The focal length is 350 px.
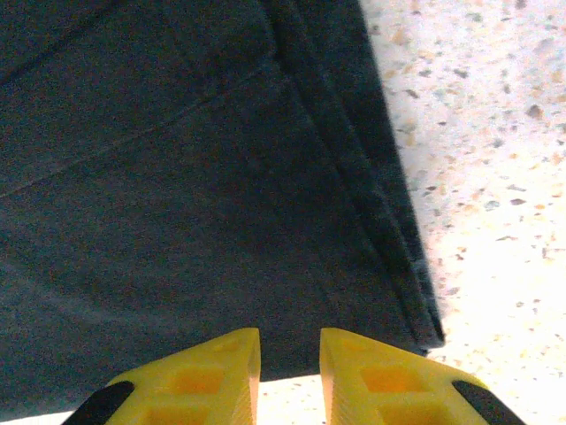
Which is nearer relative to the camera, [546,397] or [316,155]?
[316,155]

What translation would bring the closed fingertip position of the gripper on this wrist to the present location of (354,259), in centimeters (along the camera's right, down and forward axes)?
(2.1, -2.1, 1.6)

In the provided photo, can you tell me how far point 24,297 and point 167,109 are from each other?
0.112 m

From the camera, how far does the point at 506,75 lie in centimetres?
8.5

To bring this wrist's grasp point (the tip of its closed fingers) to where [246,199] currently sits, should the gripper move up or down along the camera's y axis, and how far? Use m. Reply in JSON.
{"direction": "up", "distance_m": 0.040}

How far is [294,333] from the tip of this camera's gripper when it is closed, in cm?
3.5

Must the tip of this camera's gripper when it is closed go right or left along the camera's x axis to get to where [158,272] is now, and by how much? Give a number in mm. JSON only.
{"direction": "left", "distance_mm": 48}

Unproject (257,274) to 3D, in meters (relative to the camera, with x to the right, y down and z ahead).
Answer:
(-0.009, 0.020, 0.118)

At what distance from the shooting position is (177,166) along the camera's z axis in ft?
0.358

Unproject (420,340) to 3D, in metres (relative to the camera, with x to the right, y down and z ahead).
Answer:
(0.047, 0.043, 0.119)

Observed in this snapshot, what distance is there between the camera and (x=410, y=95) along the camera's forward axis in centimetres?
9.1

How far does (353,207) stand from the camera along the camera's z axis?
0.338 feet

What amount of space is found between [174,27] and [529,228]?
115mm

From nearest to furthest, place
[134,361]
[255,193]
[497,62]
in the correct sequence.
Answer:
1. [497,62]
2. [255,193]
3. [134,361]

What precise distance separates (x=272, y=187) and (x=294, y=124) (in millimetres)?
20

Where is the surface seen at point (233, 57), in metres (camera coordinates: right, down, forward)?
(-0.014, -0.043, 0.093)

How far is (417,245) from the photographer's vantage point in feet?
0.352

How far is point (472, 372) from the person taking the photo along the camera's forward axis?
0.407 ft

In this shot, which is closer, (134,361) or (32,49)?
(32,49)

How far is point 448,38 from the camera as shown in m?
0.084

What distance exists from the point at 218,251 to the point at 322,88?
6.2cm

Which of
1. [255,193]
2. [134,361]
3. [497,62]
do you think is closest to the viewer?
[497,62]

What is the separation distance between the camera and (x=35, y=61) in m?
0.105

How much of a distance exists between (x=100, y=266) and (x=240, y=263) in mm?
58

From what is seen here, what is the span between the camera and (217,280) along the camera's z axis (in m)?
0.123

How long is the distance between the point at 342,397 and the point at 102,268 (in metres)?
0.108

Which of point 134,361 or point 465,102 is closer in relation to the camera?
point 465,102
